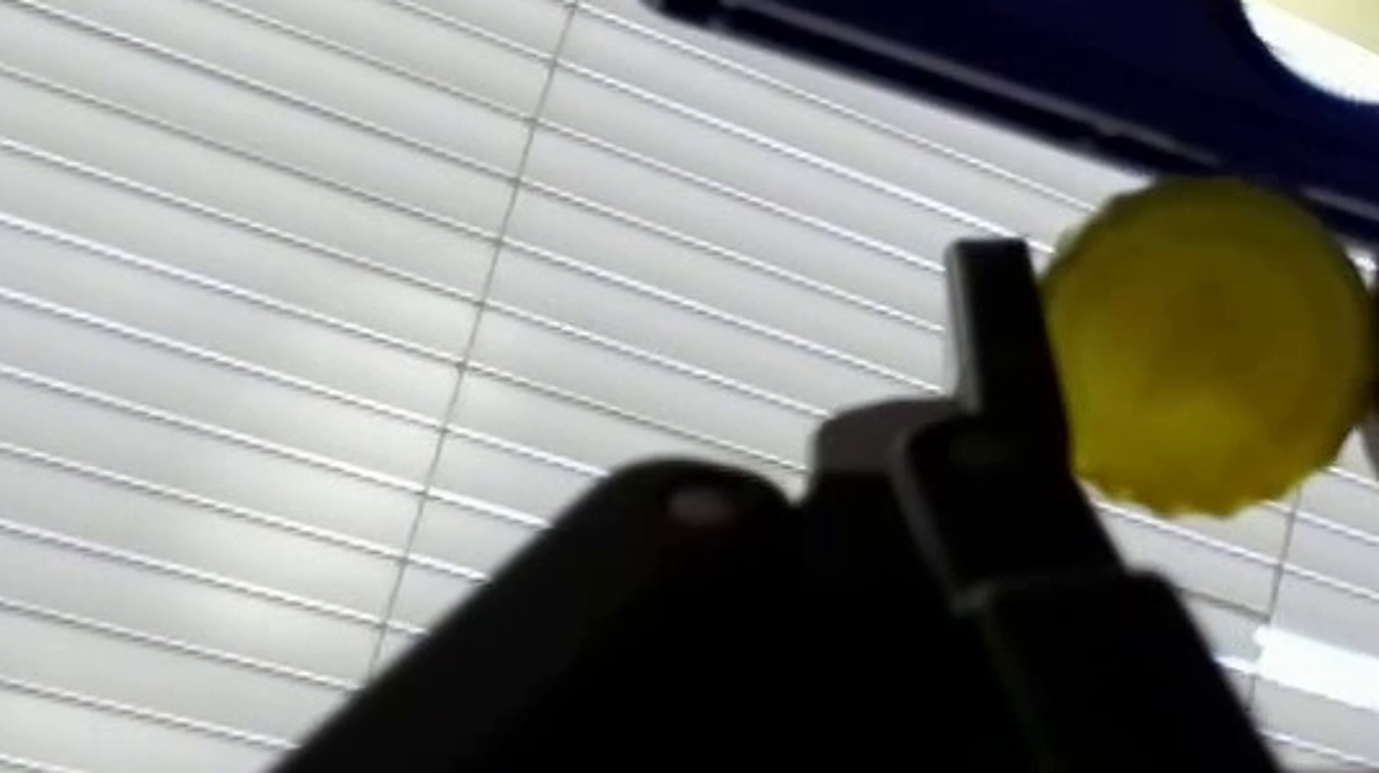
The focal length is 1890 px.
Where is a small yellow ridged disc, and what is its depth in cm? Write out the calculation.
Location: (1202, 284)
Endpoints: (1180, 178), (1246, 507)
Apparent size = sqrt((1246 - 1180)^2 + (507 - 178)^2) = 336 px
True size: about 2.7 cm
Distance from the camera = focal length * true size / apparent size = 1890 * 2.7 / 336 = 15.2 cm
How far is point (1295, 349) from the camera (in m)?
0.151
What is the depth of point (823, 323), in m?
0.664
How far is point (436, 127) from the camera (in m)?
0.616
